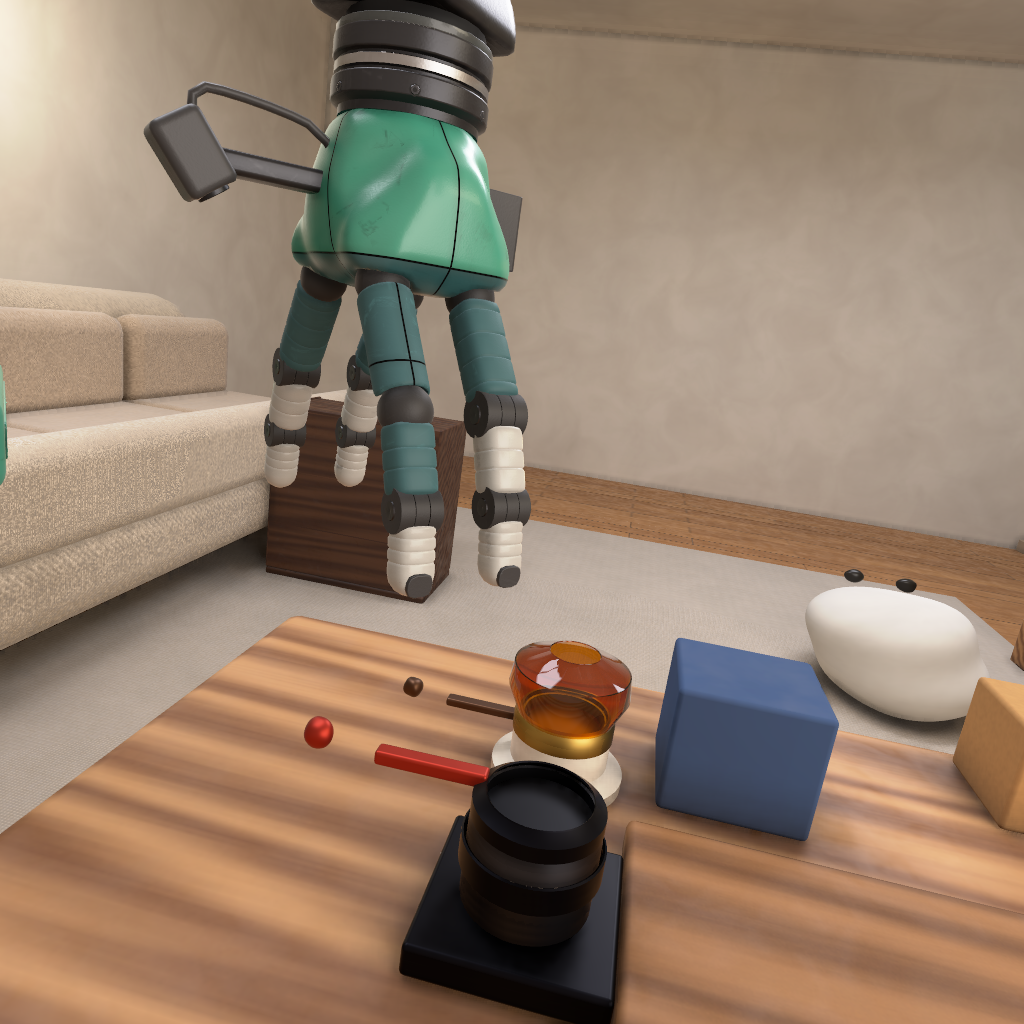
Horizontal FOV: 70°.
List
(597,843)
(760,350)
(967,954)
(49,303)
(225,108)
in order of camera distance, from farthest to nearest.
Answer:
(760,350) > (225,108) > (49,303) > (967,954) > (597,843)

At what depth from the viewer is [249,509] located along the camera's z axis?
8.295 feet

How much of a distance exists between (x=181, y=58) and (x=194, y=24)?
221 millimetres

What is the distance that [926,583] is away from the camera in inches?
154.05

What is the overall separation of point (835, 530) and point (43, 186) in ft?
15.724

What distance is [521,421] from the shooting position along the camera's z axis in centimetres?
26.7

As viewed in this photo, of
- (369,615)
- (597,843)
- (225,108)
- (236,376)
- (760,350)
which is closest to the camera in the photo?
(597,843)

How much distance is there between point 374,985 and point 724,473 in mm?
5297

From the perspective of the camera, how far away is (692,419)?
17.410ft

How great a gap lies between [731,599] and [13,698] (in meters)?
2.563

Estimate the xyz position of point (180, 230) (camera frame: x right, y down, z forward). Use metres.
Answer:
(-1.825, -1.550, 3.996)

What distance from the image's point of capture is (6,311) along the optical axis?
2.369 meters

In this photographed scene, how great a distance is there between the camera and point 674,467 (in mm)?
5408

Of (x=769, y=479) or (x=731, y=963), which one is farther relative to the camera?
(x=769, y=479)

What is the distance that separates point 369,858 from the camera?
16.13 inches

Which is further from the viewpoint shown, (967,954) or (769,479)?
(769,479)

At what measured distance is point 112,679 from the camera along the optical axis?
186.8cm

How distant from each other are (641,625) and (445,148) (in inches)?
101.22

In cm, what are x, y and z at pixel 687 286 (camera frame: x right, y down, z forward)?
(123.6, -158.9, 511.3)

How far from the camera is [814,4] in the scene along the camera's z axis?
4.093 meters

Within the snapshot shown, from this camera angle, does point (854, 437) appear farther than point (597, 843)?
Yes

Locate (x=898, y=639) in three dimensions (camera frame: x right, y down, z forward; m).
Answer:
(1.159, 0.382, 2.177)

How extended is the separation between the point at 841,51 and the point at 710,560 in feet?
11.472
